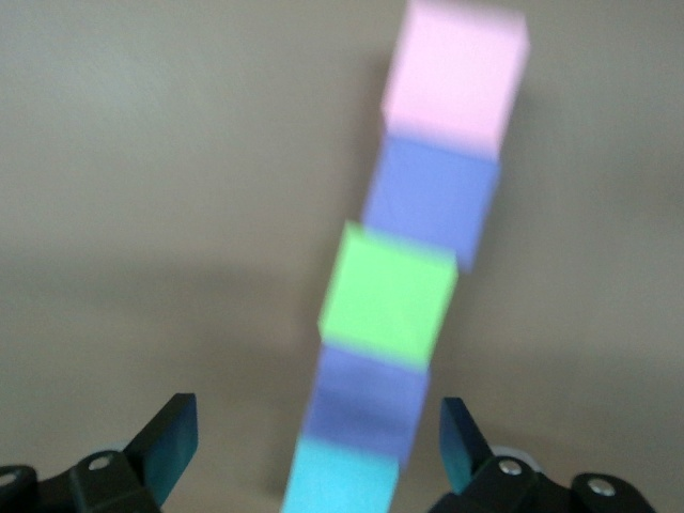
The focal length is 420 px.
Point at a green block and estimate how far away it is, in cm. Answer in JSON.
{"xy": [390, 289], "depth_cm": 21.8}
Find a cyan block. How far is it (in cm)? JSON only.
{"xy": [333, 478], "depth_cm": 23.3}
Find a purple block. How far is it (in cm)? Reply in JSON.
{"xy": [367, 401], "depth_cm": 22.6}
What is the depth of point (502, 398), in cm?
28.3
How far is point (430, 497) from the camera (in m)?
0.294
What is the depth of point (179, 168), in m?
0.282
